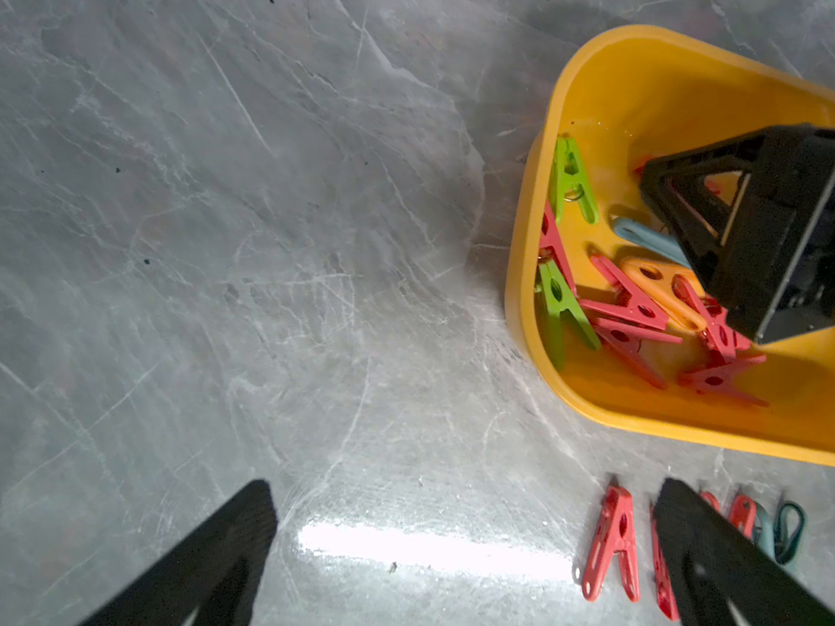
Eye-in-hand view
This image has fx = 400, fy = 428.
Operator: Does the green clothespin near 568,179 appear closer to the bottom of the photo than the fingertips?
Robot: no
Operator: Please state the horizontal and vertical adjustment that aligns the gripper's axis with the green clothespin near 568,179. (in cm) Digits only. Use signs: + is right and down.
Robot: 5.4, -3.2
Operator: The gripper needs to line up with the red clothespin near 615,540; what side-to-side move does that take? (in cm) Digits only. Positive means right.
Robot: 7.7
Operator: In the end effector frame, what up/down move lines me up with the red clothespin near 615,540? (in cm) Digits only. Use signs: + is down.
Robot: 13.0
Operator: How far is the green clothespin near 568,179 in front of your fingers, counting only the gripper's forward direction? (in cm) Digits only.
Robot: 16.2
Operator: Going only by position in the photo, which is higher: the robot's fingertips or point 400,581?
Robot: the robot's fingertips
